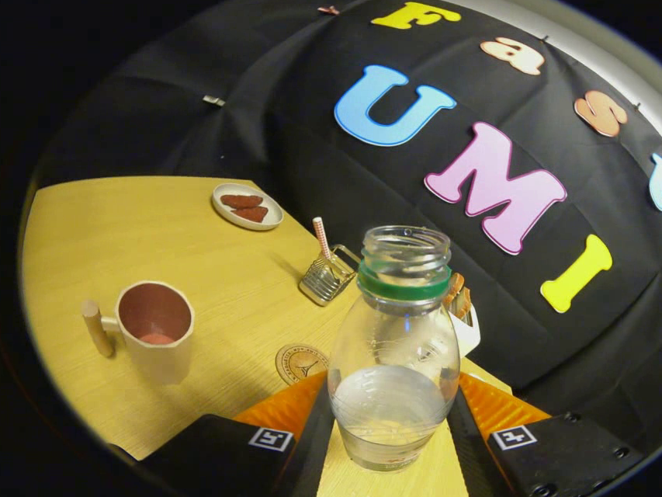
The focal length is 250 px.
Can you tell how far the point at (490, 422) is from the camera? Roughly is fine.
6cm
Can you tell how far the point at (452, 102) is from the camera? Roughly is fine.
57cm
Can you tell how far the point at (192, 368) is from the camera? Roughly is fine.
25cm
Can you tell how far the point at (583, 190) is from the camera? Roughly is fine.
46cm
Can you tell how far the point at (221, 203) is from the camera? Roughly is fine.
64cm
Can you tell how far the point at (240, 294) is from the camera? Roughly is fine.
42cm
